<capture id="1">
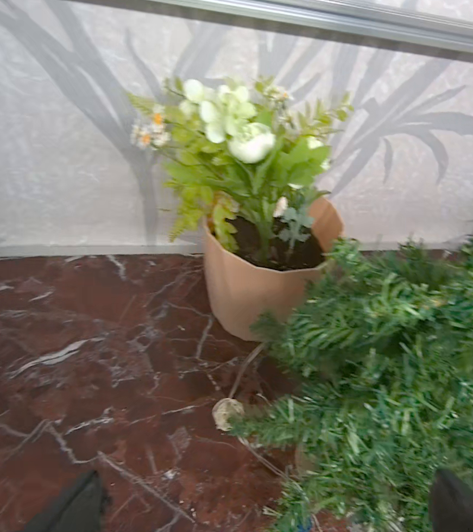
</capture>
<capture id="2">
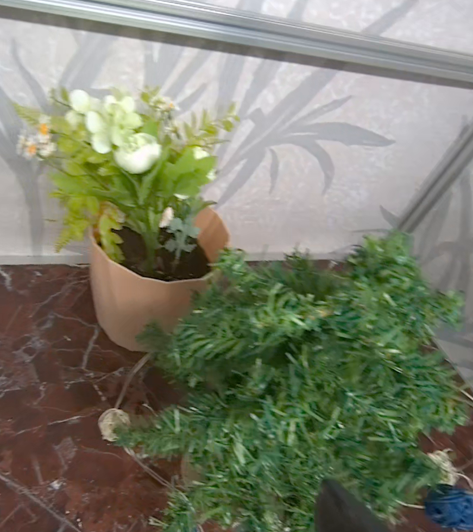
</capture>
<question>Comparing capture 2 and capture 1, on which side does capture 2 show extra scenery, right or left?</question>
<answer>right</answer>
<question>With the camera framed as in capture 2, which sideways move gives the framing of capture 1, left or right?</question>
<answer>left</answer>
